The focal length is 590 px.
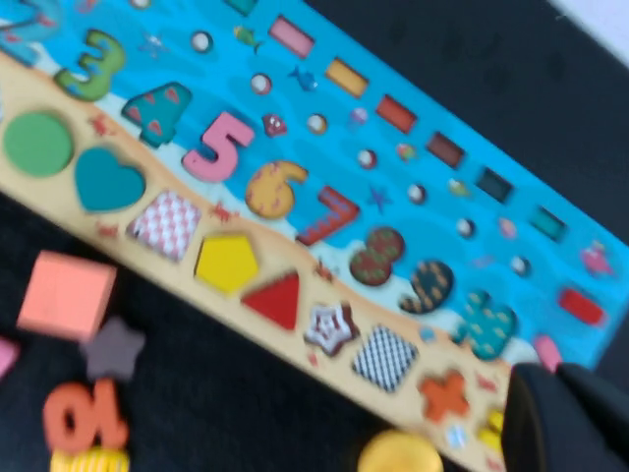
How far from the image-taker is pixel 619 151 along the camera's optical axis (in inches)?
16.31

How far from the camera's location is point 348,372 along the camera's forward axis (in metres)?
0.38

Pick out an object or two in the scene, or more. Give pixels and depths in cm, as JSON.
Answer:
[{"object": "yellow duck", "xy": [397, 455], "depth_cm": 36.7}]

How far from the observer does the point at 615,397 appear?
0.317 ft

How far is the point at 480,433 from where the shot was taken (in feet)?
1.29

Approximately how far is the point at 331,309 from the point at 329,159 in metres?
0.09

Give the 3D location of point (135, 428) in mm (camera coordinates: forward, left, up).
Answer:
(349, 100, -108)

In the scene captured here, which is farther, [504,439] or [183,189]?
[183,189]

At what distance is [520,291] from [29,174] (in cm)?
31.2

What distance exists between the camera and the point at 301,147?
365mm

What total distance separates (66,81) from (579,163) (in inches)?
13.03

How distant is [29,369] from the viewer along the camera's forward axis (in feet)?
1.12

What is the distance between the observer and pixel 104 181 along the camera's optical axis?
13.48 inches

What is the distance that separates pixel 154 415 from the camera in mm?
351

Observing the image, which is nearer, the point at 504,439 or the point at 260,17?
the point at 504,439

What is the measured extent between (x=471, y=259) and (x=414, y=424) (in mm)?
113

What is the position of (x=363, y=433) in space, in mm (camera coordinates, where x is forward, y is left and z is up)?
(378, -36, -121)
